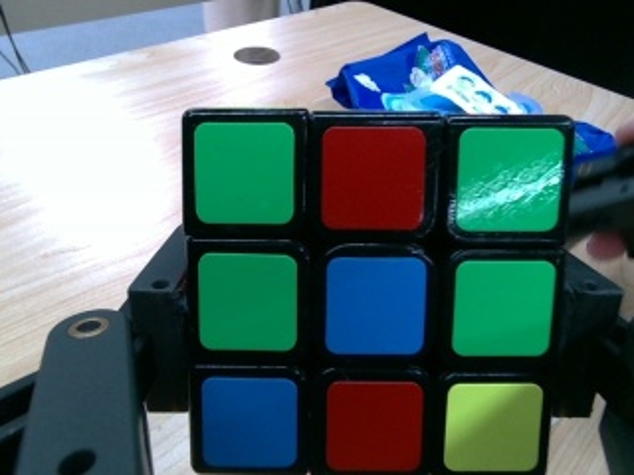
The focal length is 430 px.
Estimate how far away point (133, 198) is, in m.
0.276
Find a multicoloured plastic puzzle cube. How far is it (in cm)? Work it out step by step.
Location: (375, 222)
Edge pixels: (187, 290), (561, 290)
Size in the image = 561 - 187 = 374 px
Real size ≈ 6.3 cm
Distance = focal length * real size / size in the image = 430 * 6.3 / 374 = 7.2 cm
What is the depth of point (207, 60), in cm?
44.1
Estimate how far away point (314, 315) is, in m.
0.073
